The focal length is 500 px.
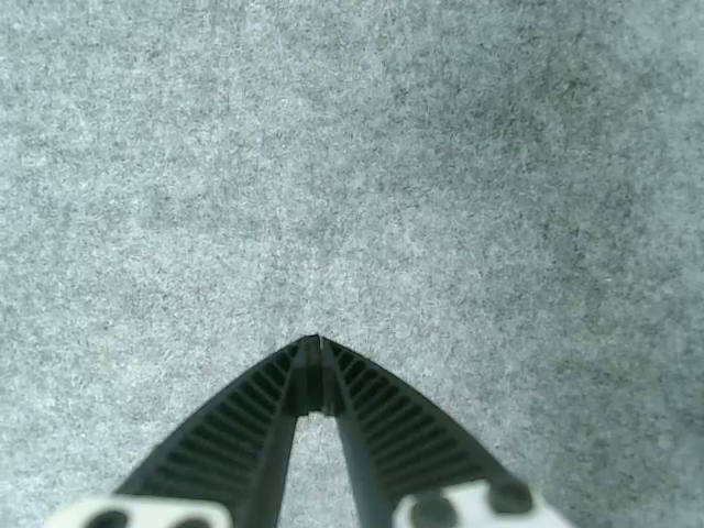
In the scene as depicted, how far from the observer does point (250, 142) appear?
21.3 centimetres

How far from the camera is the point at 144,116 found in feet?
0.695

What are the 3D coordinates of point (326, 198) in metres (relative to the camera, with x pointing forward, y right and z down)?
(0.216, -0.011, -0.029)

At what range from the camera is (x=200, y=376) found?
0.235 metres

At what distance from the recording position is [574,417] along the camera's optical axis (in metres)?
0.236

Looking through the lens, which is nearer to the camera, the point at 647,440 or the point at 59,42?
the point at 59,42

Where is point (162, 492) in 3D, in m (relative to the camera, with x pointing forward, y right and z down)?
(0.079, -0.030, 0.036)

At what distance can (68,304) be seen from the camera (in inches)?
9.02

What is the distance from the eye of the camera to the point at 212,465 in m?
0.085

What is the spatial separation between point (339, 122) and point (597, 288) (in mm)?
135

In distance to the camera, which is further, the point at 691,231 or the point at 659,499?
the point at 659,499

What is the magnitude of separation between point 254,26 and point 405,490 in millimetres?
188

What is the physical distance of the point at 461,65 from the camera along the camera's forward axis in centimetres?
20.5

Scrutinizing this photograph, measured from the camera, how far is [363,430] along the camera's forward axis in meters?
0.096

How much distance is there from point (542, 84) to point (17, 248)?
0.240 meters

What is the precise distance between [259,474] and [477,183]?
6.47 inches

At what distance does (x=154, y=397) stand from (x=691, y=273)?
0.252 metres

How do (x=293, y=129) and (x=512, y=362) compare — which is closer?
(x=293, y=129)

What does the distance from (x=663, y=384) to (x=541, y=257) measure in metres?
0.086

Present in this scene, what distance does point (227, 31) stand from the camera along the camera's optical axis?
20.5cm

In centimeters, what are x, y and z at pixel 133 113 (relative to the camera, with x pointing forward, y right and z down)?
(21.2, -9.2, -6.4)
